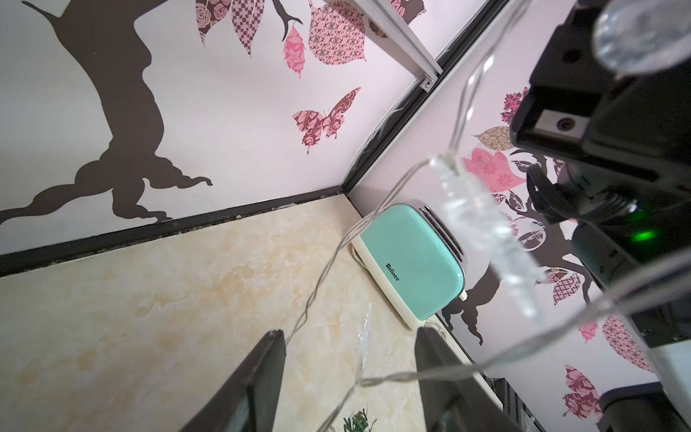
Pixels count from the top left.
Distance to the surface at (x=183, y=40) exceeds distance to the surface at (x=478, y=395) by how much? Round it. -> 20 centimeters
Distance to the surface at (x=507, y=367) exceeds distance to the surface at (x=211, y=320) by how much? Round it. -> 37 centimeters
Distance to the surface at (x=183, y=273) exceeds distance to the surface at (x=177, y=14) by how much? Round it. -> 13 centimeters
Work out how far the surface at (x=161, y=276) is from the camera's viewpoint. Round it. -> 35 centimeters
